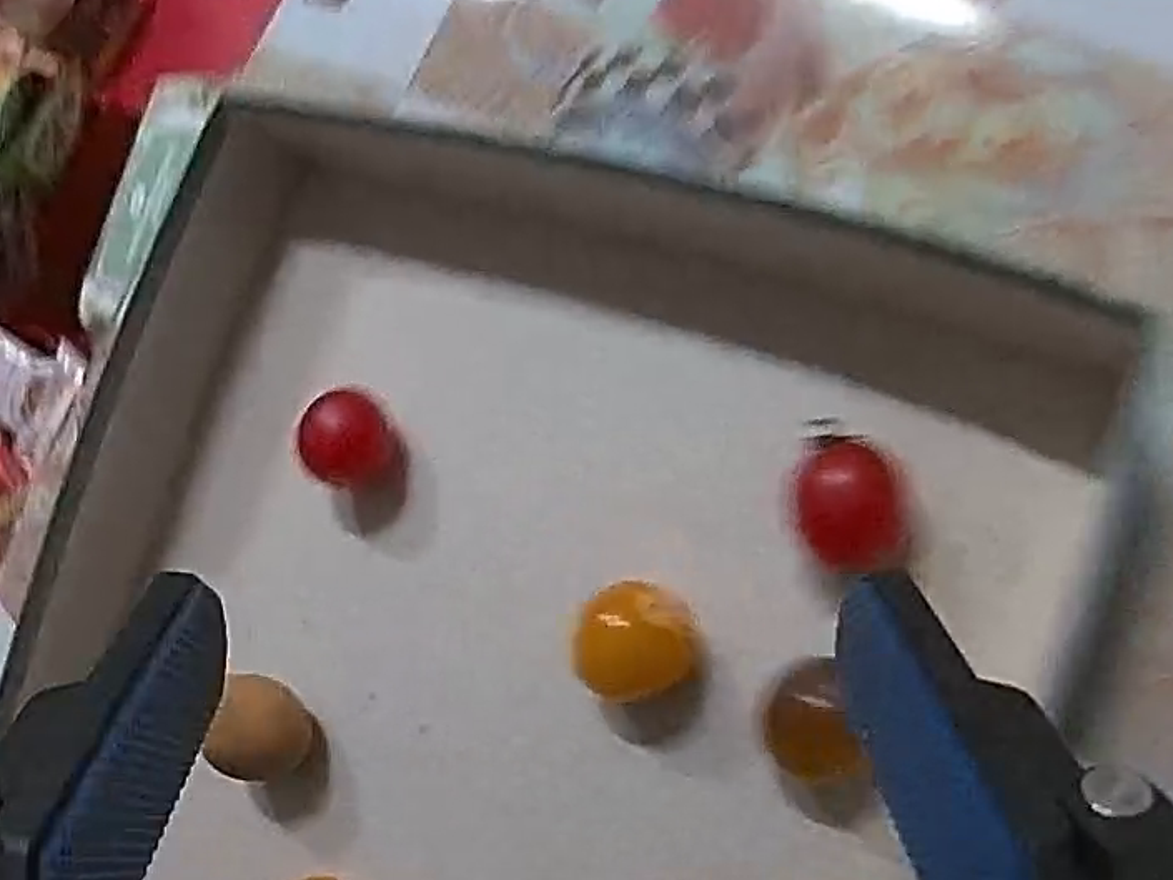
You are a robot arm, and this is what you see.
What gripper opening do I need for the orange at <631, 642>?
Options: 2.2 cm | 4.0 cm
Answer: 2.2 cm
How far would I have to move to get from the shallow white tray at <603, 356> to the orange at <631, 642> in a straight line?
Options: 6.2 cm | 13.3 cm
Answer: 6.2 cm
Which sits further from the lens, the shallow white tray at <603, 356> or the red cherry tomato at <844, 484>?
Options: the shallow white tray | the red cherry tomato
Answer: the shallow white tray
